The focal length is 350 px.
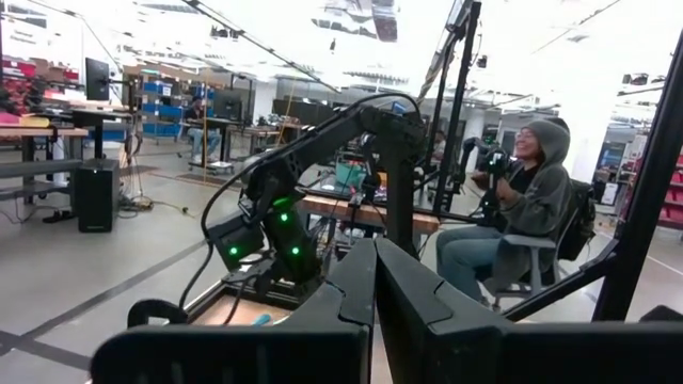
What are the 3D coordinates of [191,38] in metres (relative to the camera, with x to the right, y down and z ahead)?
(-2.336, -2.393, 5.266)

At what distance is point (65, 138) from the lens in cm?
349.6

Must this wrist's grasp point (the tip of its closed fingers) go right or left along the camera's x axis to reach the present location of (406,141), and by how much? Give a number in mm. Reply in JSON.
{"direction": "right", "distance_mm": 93}

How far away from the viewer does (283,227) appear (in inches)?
20.36

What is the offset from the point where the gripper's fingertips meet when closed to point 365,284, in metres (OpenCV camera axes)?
(-0.005, 0.000, -0.036)

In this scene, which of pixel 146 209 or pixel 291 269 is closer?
pixel 291 269

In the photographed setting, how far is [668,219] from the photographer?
16.832ft

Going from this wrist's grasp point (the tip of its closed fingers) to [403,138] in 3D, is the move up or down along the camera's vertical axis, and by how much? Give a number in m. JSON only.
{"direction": "up", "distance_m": 0.113}

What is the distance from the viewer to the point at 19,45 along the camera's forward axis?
424.2 cm

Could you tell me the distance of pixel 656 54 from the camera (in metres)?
4.336

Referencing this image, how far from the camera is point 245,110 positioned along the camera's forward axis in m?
5.507

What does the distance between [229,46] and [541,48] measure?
14.843 feet

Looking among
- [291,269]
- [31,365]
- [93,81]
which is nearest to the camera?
[291,269]

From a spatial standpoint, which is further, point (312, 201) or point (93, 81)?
point (93, 81)

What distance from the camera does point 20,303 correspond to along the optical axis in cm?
202.5

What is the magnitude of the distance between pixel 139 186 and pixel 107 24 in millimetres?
2386

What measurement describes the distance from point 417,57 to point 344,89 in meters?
1.196

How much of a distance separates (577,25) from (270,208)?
5482mm

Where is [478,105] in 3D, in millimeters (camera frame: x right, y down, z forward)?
(1979, -1316, 5054)

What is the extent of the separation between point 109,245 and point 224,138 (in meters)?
2.914

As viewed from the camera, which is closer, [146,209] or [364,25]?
[146,209]

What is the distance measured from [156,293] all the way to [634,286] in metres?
2.525

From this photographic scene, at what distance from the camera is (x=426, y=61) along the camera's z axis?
16.811 ft

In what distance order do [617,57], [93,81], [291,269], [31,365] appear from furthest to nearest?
[617,57] > [93,81] > [31,365] > [291,269]

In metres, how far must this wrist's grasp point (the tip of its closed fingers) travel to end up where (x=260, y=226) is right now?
0.422

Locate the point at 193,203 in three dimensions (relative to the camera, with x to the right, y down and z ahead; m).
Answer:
(-1.935, 0.109, 4.445)

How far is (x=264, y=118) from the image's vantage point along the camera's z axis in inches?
218.04
